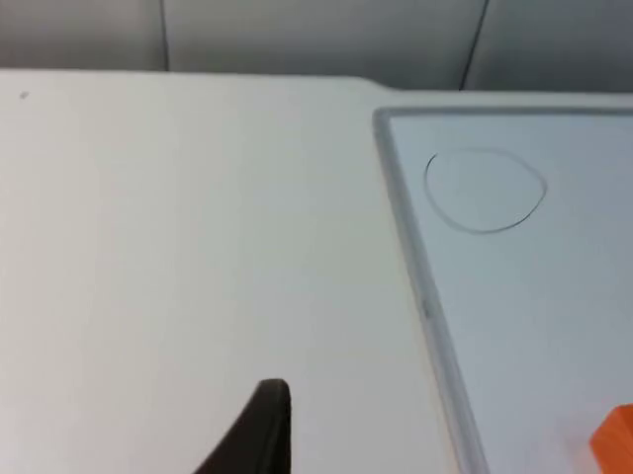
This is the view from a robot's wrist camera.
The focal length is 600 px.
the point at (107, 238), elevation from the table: 0 cm
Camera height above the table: 40 cm
